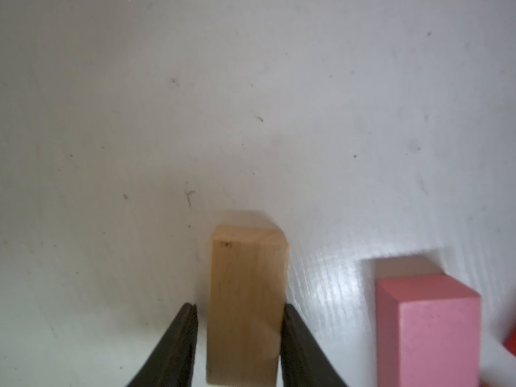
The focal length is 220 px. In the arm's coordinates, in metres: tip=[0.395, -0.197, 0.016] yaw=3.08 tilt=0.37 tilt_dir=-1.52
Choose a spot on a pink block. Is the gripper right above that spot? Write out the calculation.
Pink block: pixel (429, 328)
Where the gripper would land: (239, 314)
Offset right in the picture ≈ 0.071 m
Offset up in the picture ≈ 0.005 m (as if seen from straight overhead; perspective puts the point's pixel below the landing spot)
Picture right, in the arm's axes = (cos(yaw), sin(yaw)) = (cos(3.08), sin(3.08)) = (-0.998, 0.062)
Picture up, in the arm's axes = (-sin(yaw), cos(yaw)) = (-0.062, -0.998)
Move = offset right × picture right + offset up × picture up = 0.071 × (-0.998, 0.062) + 0.005 × (-0.062, -0.998) = (-0.071, -0.001) m
New position = tip + move = (0.395, -0.197) + (-0.071, -0.001) = (0.324, -0.198) m
Length of the move = √((-0.071)² + (-0.001)²) = 0.071 m
Lined up (within 0.02 m)? 0.071 ≥ 0.02, so no
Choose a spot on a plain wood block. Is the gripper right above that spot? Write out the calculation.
Plain wood block: pixel (246, 285)
Where the gripper would land: (239, 314)
Offset right in the picture ≈ 0.004 m
Offset up in the picture ≈ 0.022 m
Picture right, in the arm's axes = (cos(yaw), sin(yaw)) = (cos(3.08), sin(3.08)) = (-0.998, 0.062)
Picture up, in the arm's axes = (-sin(yaw), cos(yaw)) = (-0.062, -0.998)
Move = offset right × picture right + offset up × picture up = 0.004 × (-0.998, 0.062) + 0.022 × (-0.062, -0.998) = (-0.005, -0.022) m
New position = tip + move = (0.395, -0.197) + (-0.005, -0.022) = (0.390, -0.219) m
Length of the move = √((-0.005)² + (-0.022)²) = 0.023 m
Lined up (within 0.02 m)? 0.023 ≥ 0.02, so no
